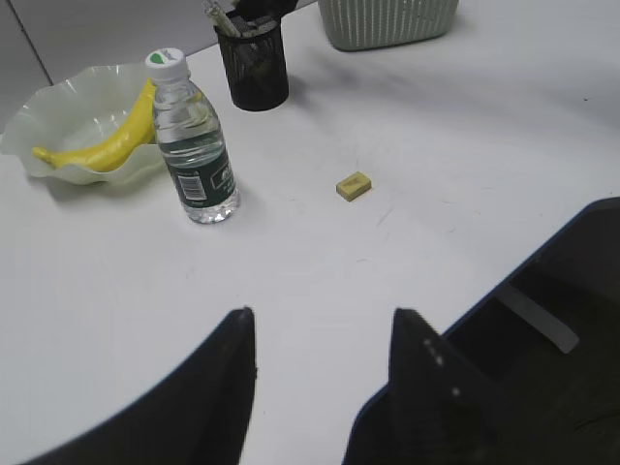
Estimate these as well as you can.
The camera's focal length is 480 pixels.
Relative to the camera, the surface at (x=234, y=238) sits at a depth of 47.1 centimetres.
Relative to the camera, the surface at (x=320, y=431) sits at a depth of 33.9 centimetres.
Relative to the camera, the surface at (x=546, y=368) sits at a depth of 109.3 centimetres.
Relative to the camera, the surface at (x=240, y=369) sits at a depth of 9.9 centimetres.
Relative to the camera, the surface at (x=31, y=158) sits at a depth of 51.7 centimetres.
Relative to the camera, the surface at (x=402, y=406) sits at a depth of 10.5 centimetres.
